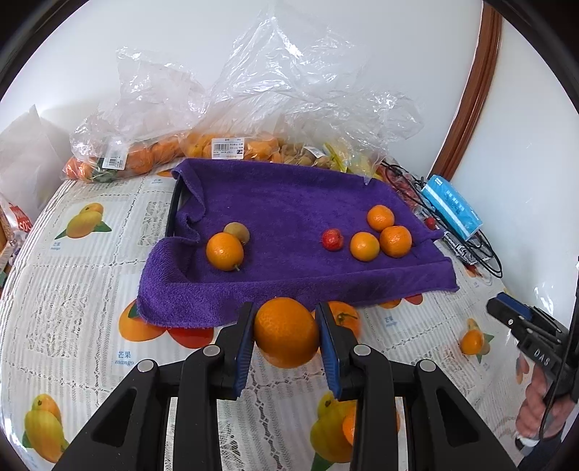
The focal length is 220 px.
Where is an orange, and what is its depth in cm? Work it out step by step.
Position in the image: (286, 332)
Edge pixels: (257, 345), (315, 320)
Span in pixels = √((315 - 257)² + (345 - 320)²) = 63 px
Actual span ≈ 2.9 cm
Distance from the camera = focal length × actual span / span in pixels = 220 × 2.9 / 63 = 10.1 cm
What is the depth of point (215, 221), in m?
0.237
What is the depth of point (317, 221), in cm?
28.4
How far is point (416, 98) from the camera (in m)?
0.414
